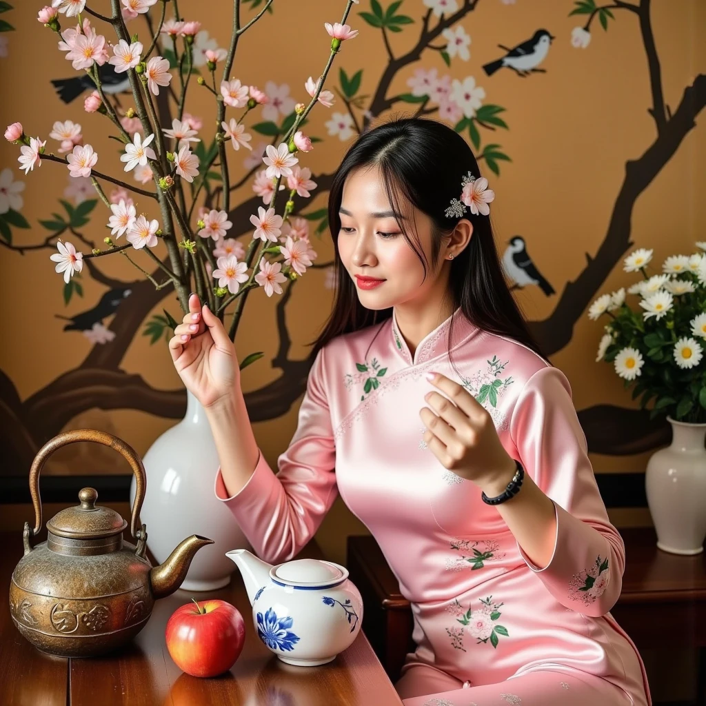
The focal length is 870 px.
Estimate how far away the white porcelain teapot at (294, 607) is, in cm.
134.1
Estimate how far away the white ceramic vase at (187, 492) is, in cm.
166.3
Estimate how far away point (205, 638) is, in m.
1.277
